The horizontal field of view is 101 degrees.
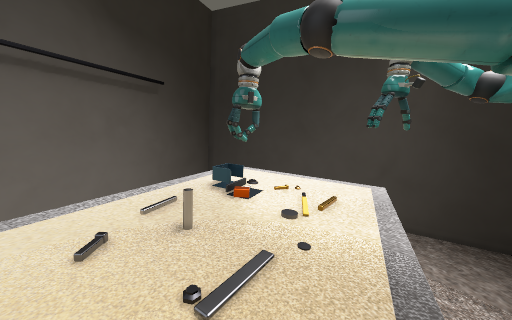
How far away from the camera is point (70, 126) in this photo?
1573 mm

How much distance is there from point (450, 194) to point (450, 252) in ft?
1.633

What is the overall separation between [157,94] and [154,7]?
807 millimetres

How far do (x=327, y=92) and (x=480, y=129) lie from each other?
1304 mm

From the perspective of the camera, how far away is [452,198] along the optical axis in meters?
1.917

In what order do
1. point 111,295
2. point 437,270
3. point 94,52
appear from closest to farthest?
point 111,295, point 437,270, point 94,52

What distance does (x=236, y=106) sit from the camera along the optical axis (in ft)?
2.044

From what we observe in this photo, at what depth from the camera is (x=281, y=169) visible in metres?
2.599

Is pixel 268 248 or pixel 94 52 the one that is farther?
pixel 94 52

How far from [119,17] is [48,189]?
1.462 metres

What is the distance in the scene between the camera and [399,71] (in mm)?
635

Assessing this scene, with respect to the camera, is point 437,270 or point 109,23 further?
point 109,23

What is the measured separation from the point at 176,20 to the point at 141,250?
2.628 metres

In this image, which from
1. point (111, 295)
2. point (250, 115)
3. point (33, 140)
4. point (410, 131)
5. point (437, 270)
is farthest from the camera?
point (250, 115)

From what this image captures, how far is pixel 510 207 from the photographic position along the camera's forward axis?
1759 millimetres

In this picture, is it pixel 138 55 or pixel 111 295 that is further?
pixel 138 55

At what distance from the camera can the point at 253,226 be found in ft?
1.604

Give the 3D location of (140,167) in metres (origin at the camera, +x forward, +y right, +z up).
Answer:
(2.122, -1.147, -0.074)

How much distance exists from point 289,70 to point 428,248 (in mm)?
2166

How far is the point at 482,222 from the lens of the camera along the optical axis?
184.5 cm

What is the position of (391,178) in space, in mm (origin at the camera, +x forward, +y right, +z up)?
(2106, 1335, -182)

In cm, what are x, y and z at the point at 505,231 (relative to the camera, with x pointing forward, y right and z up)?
(178.8, 208.8, -59.8)

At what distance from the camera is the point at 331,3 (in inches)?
12.89
